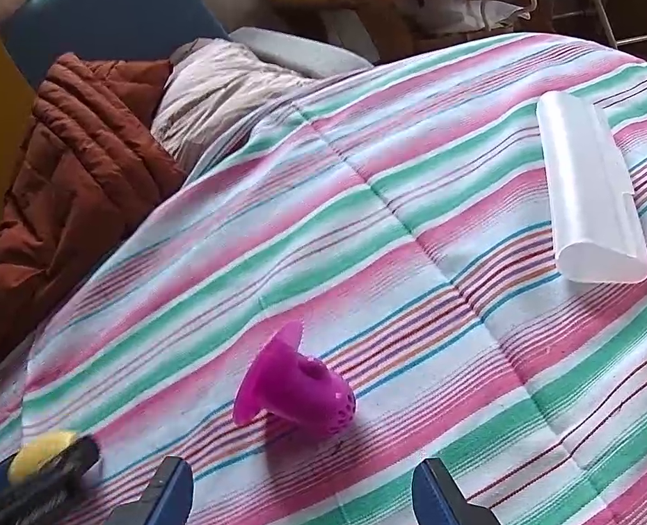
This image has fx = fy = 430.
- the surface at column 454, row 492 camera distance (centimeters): 9.0
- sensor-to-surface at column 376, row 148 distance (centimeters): 32.5
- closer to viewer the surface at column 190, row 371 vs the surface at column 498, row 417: surface at column 498, row 417
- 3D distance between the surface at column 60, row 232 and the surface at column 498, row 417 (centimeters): 41.4
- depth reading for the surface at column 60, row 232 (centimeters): 37.6
